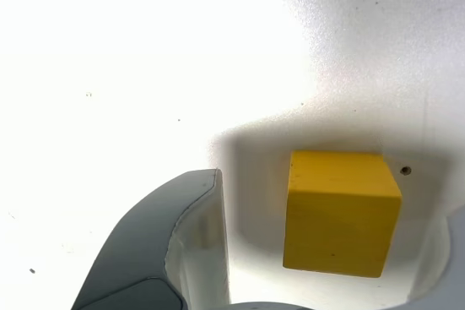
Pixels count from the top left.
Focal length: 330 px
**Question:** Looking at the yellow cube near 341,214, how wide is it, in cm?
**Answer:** 3.9 cm

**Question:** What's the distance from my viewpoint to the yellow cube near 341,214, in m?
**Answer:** 0.117 m

